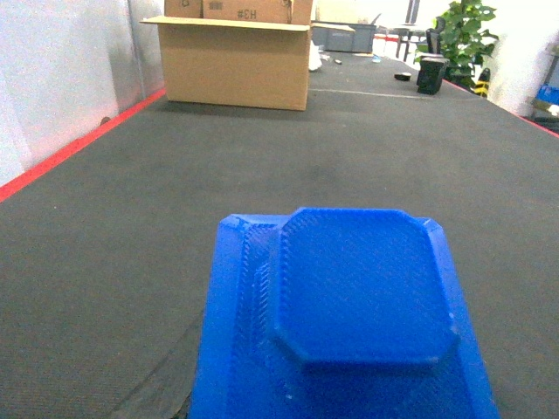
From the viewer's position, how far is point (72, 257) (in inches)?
18.08

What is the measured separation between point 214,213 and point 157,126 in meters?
0.503

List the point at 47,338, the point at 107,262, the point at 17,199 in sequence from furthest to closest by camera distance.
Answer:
the point at 17,199 → the point at 107,262 → the point at 47,338

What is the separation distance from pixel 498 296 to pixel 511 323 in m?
0.045

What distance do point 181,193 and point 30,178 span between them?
1.009ft

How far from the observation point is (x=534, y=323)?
40.1cm

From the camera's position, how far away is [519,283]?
1.514 ft

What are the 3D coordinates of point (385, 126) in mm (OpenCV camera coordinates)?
(295, -278, 1065)

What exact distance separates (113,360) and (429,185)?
0.626 metres

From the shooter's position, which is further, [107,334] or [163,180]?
[163,180]

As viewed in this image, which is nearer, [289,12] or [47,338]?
[47,338]

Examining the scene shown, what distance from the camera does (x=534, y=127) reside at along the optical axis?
1.157 m

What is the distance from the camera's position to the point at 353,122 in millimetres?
1073

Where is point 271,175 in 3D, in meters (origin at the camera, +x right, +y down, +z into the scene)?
(-0.034, -0.087, 0.715)

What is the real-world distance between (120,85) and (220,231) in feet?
3.750

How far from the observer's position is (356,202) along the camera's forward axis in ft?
2.069

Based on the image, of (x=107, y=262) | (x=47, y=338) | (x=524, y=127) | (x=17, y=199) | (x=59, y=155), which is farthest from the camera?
(x=524, y=127)

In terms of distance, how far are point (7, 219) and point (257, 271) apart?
61.8cm

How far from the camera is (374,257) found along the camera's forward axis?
7.0 centimetres

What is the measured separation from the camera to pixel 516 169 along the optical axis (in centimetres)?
82.4

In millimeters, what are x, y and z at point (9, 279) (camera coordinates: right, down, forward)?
(-333, 74, 420)

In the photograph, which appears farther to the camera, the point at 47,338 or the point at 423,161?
the point at 423,161

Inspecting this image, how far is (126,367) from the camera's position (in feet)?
1.081
